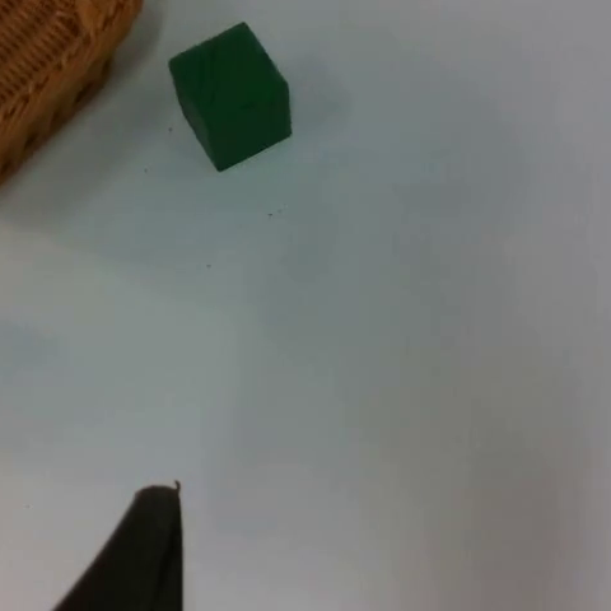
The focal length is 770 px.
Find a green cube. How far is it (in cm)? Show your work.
Location: (232, 88)
Opposite edges: (206, 40), (261, 151)
Apparent size = √((261 - 206)² + (151 - 40)²) = 124 px
Physical size ≈ 6.7 cm
Distance = focal length × physical size / apparent size = 770 × 6.7 / 124 = 41.6 cm
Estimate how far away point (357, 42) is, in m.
0.468
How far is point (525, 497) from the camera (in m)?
0.379
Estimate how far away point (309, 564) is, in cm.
38.2
